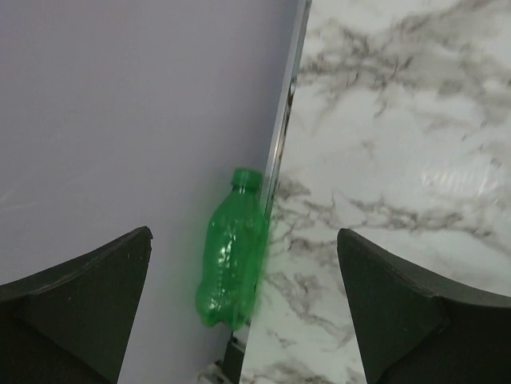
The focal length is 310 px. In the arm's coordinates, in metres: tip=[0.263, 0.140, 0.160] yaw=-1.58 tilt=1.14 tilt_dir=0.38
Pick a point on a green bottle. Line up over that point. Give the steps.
Green bottle: at (236, 236)
Going straight down, the gripper lands at: (362, 235)
Gap right in the picture ≈ -0.108 m
Gap up in the picture ≈ 0.000 m
Picture right, in the arm's axes = (cos(yaw), sin(yaw)) = (cos(-1.58), sin(-1.58)) = (-0.009, -1.000)
Picture up, in the arm's axes = (-sin(yaw), cos(yaw)) = (1.000, -0.009)
Move = gap right × picture right + gap up × picture up = -0.108 × (-0.009, -1.000) + 0.000 × (1.000, -0.009) = (0.001, 0.108) m
Target = tip + move = (0.263, 0.140) + (0.001, 0.108) = (0.264, 0.248) m
Length of the move = √(0.001² + 0.108²) = 0.108 m
Lined up to begin with (within 0.02 m)? 0.108 ≥ 0.02, so no
